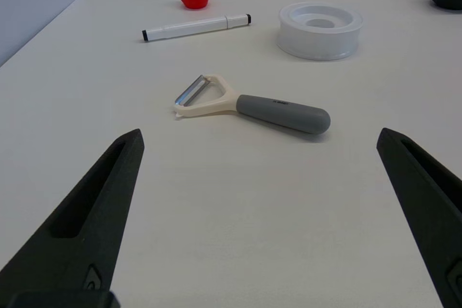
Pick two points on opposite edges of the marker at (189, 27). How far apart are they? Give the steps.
Real size: about 15.5 cm
Opposite edges: (142, 35), (250, 18)
Size in the image = sqrt((250 - 142)^2 + (35 - 18)^2) = 109 px
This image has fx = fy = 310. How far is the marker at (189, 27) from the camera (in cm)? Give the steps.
Distance from the camera = focal length * real size / size in the image = 310 * 15.5 / 109 = 44.1 cm
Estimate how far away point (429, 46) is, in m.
0.395
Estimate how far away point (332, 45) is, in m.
0.360
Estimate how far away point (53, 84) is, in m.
0.348
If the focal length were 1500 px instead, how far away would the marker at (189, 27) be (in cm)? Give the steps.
Distance from the camera = focal length * real size / size in the image = 1500 * 15.5 / 109 = 213.3 cm
